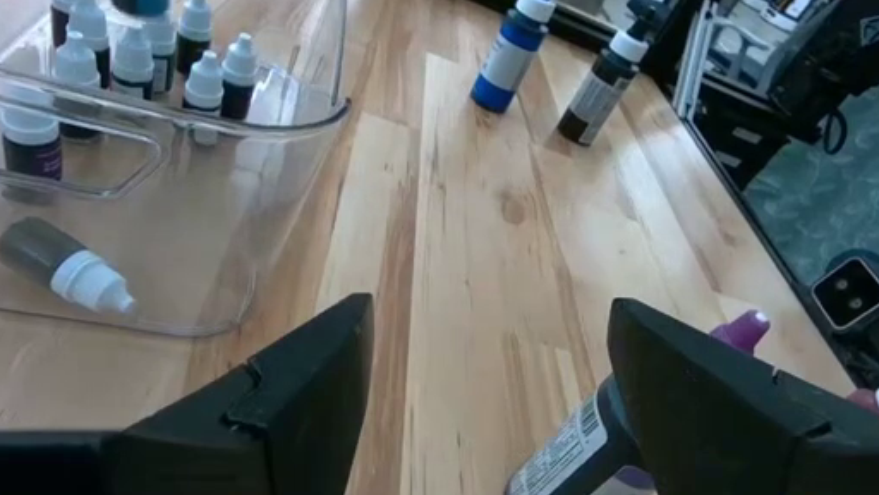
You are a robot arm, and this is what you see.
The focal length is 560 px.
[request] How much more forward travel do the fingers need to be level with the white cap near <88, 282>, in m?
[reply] 0.076
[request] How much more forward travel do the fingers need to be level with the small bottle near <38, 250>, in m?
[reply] 0.079
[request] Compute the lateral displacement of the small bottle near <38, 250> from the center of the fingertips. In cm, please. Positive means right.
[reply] -15.4
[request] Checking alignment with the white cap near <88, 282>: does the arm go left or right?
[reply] left
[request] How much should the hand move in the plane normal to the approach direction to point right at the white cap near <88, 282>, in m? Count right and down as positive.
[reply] [-0.137, 0.027]
